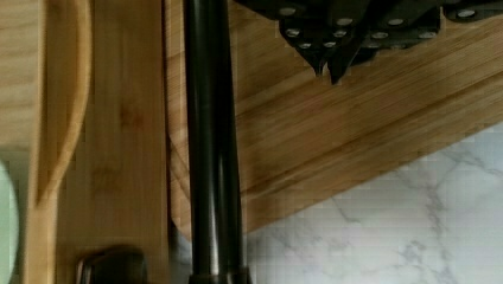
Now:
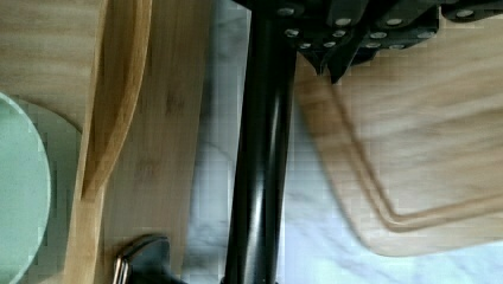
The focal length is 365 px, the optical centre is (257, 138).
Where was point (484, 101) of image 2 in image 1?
[273, 88]
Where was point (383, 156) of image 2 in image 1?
hidden
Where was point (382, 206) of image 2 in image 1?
hidden
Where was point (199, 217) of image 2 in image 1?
hidden
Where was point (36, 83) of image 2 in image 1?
out of view
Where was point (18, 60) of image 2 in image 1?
out of view
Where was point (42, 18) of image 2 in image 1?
out of view
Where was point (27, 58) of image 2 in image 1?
out of view
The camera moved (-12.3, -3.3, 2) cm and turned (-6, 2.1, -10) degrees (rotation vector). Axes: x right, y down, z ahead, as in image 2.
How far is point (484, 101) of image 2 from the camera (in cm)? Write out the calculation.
In image 1: (273, 88)
Lens distortion: small
With the camera's turn undone = (273, 88) rotated by (6, -2.1, 10) degrees = (272, 51)
Disparity in x = 272 − 484 = -212 px
Pixels from centre = 272 − 257 = 15 px
Depth = (focal length × move right − pixels from centre × move ahead) ÷ disparity = (365 × (-12.3) − 15 × 2) ÷ (-212) = (-4489.5 − 30) ÷ (-212) = -4519.5 ÷ (-212) = 21.3 cm
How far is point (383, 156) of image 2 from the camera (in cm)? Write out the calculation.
In image 1: hidden, so can't triangulate
Depth ≈ 21.7 cm
